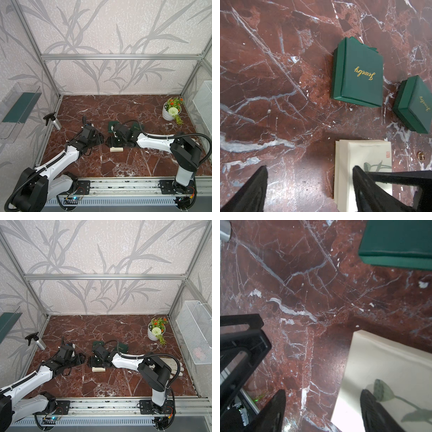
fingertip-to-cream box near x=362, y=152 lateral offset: 7 centimeters to the right
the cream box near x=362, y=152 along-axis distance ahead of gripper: 6 centimeters
